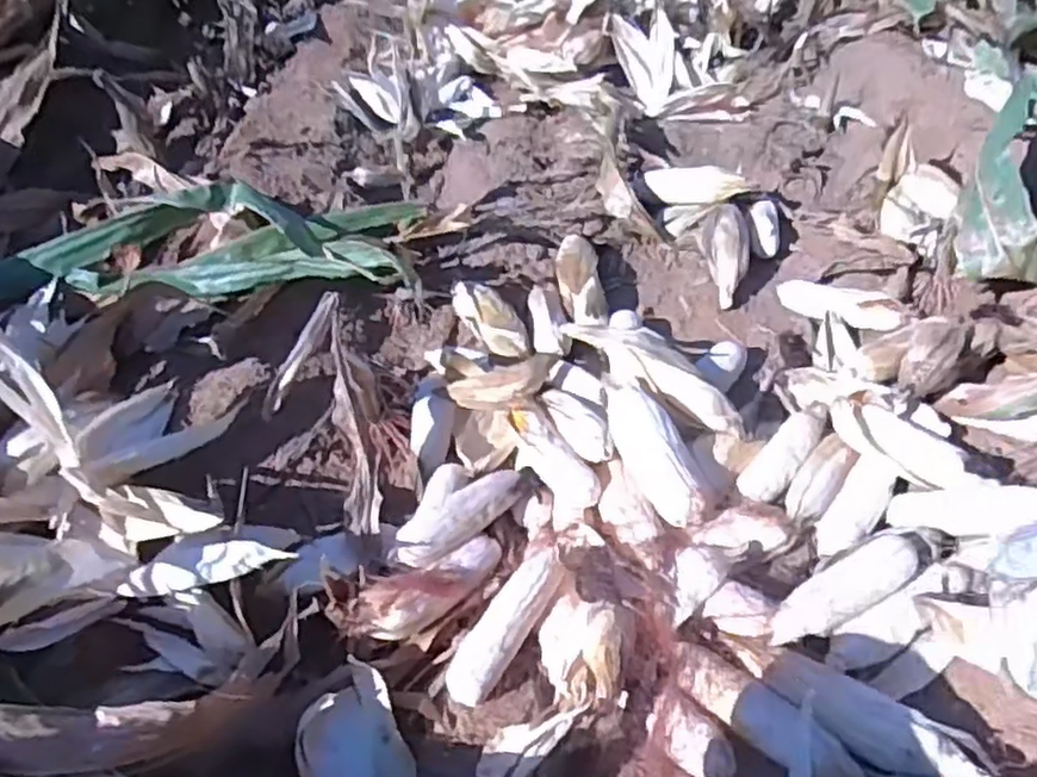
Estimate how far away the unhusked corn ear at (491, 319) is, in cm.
122.6
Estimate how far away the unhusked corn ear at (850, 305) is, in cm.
122.3
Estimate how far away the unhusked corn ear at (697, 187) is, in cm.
142.9
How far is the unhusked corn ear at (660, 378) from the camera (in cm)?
109.2
